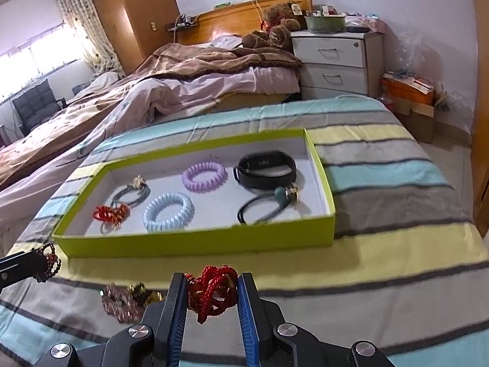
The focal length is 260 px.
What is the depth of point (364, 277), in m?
0.161
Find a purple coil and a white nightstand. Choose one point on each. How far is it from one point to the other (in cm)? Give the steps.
Purple coil: pixel (196, 186), depth ≈ 28.4 cm
White nightstand: pixel (338, 62), depth ≈ 95.1 cm
Offset in the image plane ≈ 93.3 cm
Depth offset = 95.1 − 28.4 = 66.7 cm
Distance = √(offset in the image plane² + depth offset²) = √(93.3² + 66.7²) = 114.7 cm
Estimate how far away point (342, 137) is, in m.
0.299
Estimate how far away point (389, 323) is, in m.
0.129
